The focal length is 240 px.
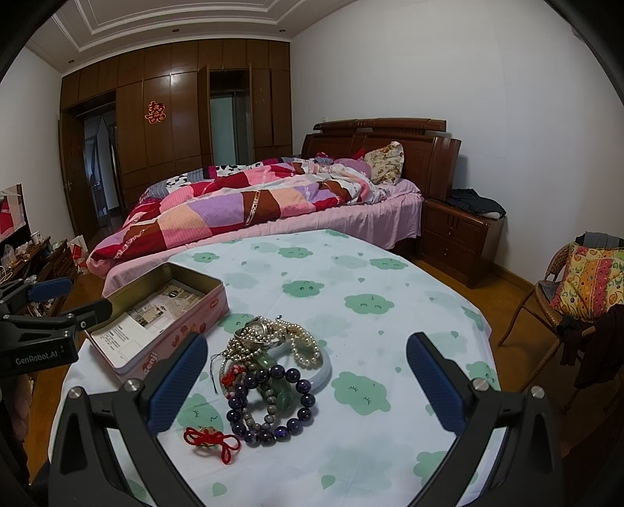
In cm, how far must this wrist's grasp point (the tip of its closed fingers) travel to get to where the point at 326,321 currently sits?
19.0

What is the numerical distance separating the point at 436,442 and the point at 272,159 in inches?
101.77

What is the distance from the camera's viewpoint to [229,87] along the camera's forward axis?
9.525 feet

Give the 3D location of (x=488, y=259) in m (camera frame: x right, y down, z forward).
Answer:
(1.268, -0.043, 1.294)

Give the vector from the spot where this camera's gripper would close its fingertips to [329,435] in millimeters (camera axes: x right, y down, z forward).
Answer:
(21, 113, 42)

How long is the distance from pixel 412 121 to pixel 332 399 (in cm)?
204.3

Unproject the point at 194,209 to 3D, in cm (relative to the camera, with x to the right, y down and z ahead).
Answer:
(-49.0, -25.2, 96.6)

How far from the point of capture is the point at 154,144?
7.987ft

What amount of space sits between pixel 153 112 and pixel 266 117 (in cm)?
166.6

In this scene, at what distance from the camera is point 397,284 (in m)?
0.367

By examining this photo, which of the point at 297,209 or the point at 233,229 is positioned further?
the point at 297,209

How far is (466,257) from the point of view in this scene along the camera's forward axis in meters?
1.278

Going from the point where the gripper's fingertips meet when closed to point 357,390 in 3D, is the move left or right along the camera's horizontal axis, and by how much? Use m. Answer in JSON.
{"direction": "right", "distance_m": 0.052}

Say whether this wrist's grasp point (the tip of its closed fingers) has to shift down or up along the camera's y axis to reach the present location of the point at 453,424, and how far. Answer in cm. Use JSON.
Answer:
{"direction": "down", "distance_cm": 1.6}

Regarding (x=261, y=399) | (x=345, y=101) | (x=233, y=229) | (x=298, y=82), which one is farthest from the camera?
(x=298, y=82)

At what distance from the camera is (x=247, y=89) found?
8.679 feet

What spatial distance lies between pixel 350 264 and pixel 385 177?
4.680 ft

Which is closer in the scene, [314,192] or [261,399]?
[261,399]

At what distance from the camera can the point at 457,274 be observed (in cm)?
137.3

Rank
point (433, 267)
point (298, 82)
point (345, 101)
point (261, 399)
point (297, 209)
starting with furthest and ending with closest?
point (298, 82), point (345, 101), point (433, 267), point (297, 209), point (261, 399)

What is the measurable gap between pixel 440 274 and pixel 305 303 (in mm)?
1463

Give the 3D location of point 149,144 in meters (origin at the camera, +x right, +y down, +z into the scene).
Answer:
(-2.071, -1.632, 2.392)

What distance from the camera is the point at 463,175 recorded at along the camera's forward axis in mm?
1446

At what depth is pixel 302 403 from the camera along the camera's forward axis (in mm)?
194

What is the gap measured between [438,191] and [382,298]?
4.998 feet

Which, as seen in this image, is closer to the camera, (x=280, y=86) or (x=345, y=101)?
(x=345, y=101)

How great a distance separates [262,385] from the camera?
0.666 feet
